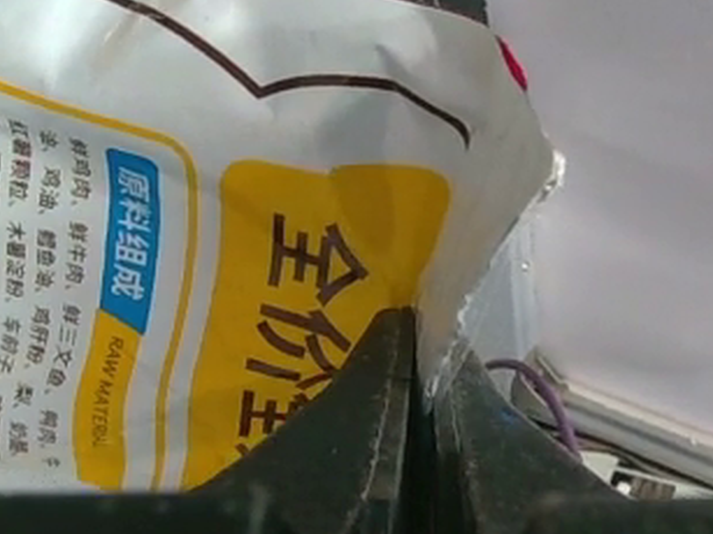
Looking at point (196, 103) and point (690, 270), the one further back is point (690, 270).
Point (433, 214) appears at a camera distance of 0.143m.
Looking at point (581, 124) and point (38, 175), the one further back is point (581, 124).
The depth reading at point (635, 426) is 0.833m.
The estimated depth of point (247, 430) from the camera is 0.156m.
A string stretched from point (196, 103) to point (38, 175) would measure 0.031m.
